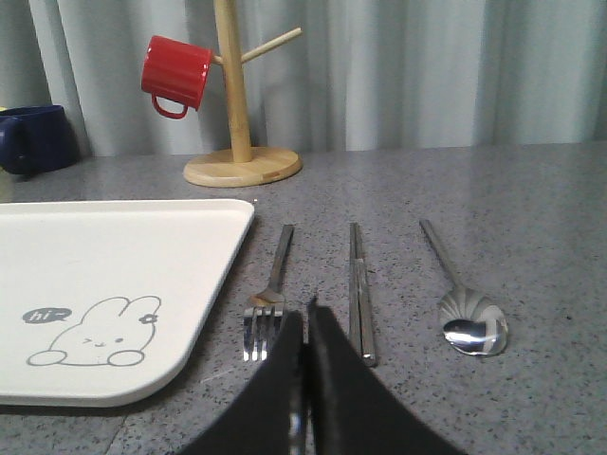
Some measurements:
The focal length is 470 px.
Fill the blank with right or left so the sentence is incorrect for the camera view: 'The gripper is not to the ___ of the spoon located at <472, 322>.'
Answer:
Left.
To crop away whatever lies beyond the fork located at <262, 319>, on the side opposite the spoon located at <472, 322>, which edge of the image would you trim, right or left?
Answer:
Left.
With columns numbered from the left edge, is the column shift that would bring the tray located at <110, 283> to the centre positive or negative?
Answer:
Positive.
